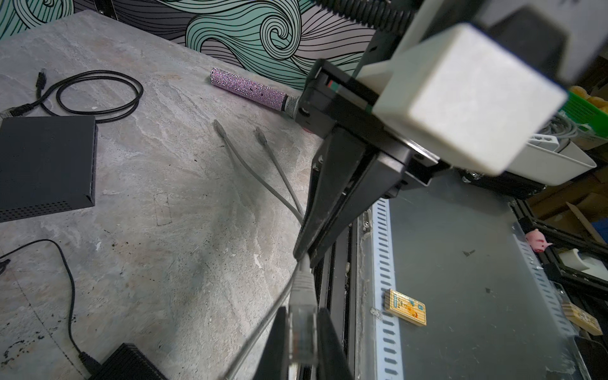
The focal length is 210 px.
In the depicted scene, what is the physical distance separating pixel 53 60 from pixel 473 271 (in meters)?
0.94

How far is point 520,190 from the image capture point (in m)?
0.57

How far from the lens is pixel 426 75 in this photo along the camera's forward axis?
5.0cm

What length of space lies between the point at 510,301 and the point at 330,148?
20.35 inches

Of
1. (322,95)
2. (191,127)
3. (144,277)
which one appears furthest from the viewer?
(191,127)

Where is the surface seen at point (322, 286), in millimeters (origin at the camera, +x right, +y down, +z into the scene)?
(36, 129, 323)

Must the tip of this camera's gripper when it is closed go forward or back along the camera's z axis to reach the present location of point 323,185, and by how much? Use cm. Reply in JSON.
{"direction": "forward", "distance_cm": 3.2}

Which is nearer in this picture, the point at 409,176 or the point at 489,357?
the point at 409,176

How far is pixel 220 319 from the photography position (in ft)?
0.88

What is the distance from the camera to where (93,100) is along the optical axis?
1.339 feet

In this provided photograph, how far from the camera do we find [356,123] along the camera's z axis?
118 millimetres

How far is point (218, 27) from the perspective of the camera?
614 millimetres

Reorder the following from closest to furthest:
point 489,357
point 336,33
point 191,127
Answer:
point 489,357
point 191,127
point 336,33

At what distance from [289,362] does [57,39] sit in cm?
77.0

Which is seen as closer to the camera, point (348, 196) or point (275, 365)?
point (275, 365)

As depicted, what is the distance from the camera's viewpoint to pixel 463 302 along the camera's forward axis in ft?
1.22

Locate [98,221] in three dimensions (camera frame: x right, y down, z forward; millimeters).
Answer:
(-276, 33, 293)

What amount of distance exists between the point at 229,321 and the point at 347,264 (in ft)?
0.64

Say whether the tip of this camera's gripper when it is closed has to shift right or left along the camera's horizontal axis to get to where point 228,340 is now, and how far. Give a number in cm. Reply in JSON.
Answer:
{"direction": "left", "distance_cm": 8.5}

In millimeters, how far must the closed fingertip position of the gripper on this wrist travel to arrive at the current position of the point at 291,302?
7

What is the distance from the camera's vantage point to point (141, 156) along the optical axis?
0.37 metres

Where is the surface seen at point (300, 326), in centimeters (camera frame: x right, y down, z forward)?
(0.0, 5.0, 8.8)

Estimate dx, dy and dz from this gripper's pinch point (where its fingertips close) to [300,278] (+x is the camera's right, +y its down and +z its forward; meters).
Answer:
(0.001, -0.010, 0.018)

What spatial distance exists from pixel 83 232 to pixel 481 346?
0.60m

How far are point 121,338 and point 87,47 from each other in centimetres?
60.3

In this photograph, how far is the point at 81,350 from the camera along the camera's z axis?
0.727ft

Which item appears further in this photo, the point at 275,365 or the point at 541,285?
the point at 541,285
